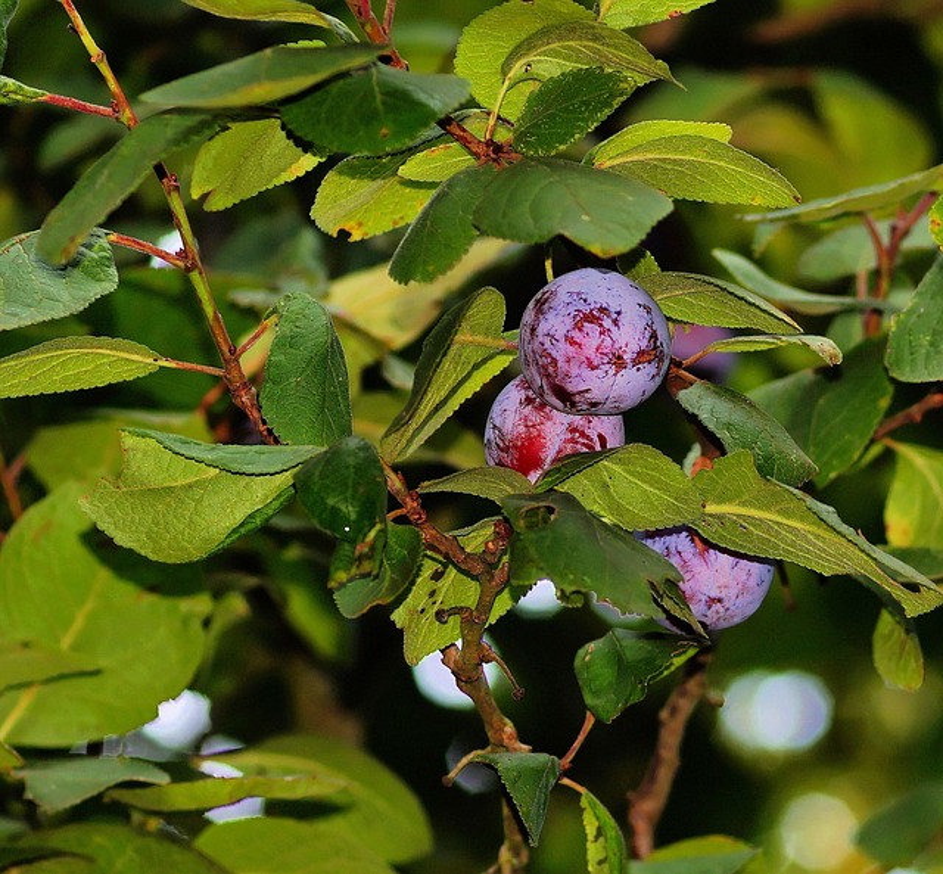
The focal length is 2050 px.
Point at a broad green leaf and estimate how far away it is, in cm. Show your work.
Pixel: (263, 75)
Endpoints: (142, 99), (377, 52)
Apparent span = √((377 - 142)² + (99 - 52)²) = 240 px
Actual span ≈ 4.6 cm
Distance from the camera = focal length · actual span / apparent span = 2050 · 4.6 / 240 = 39.3 cm
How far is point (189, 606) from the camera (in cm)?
62.8
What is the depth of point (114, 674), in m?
0.615
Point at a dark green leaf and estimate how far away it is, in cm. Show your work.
Pixel: (569, 207)
Endpoints: (482, 199), (666, 214)
Apparent span = √((666 - 482)² + (214 - 199)²) = 185 px
Actual span ≈ 3.7 cm
Distance from the camera = focal length · actual span / apparent span = 2050 · 3.7 / 185 = 41.0 cm
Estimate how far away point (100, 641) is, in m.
0.623
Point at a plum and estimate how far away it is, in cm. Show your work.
Pixel: (594, 342)
Endpoints: (520, 322), (668, 364)
Apparent span = √((668 - 520)² + (364 - 322)²) = 154 px
Actual span ≈ 3.3 cm
Distance from the camera = focal length · actual span / apparent span = 2050 · 3.3 / 154 = 43.9 cm
